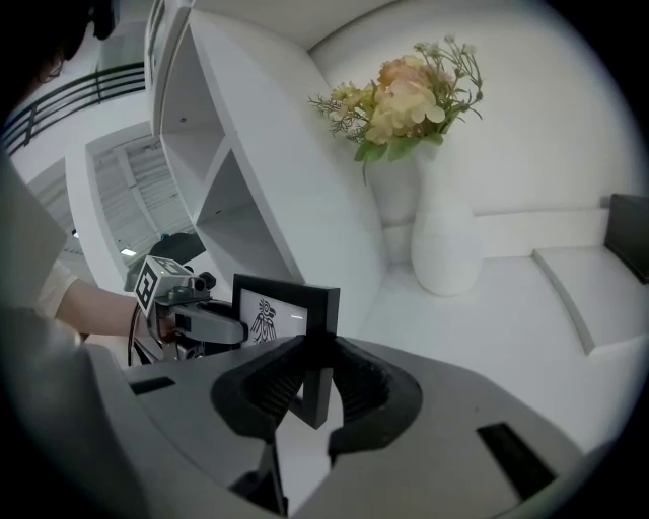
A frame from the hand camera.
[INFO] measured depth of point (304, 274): 5 inches
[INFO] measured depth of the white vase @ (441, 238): 6 inches
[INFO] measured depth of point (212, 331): 6 inches
